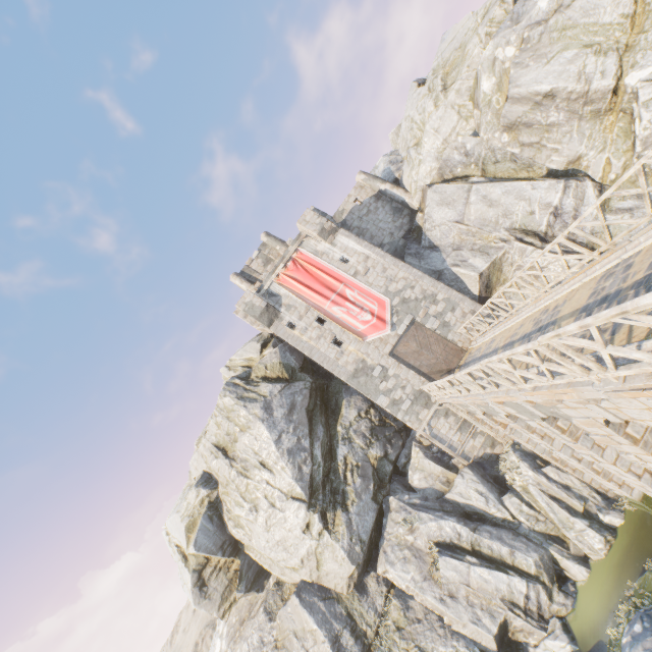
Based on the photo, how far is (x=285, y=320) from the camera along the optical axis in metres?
22.8

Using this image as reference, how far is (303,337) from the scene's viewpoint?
22359 millimetres

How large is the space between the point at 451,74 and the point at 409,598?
3366 centimetres

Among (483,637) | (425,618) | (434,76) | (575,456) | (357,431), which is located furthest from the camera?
(434,76)

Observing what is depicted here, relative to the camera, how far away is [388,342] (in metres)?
21.4

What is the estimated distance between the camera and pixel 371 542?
61.9 ft

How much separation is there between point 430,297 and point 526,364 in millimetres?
12735

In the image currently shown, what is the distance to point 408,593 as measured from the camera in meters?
17.2

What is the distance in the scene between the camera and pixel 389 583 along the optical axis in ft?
58.7

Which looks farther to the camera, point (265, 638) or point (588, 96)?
point (265, 638)

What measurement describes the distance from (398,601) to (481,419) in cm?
1062

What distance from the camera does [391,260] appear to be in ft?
74.3

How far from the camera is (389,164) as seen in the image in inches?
1139

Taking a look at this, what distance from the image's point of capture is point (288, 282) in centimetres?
2323

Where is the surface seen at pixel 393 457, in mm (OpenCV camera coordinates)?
(4312, 8397, 20750)

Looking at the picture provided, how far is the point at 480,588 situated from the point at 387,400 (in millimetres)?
9797

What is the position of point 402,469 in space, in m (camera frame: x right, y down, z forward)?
(5.00, 9.30, 21.19)

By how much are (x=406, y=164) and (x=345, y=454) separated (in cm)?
2277

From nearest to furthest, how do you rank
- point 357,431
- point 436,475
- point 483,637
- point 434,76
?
point 483,637 → point 436,475 → point 357,431 → point 434,76

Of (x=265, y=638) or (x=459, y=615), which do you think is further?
(x=265, y=638)

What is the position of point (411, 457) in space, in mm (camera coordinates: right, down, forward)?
(5500, 8530, 21078)

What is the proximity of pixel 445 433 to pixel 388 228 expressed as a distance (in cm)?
1613

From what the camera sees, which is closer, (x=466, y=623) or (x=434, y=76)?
(x=466, y=623)
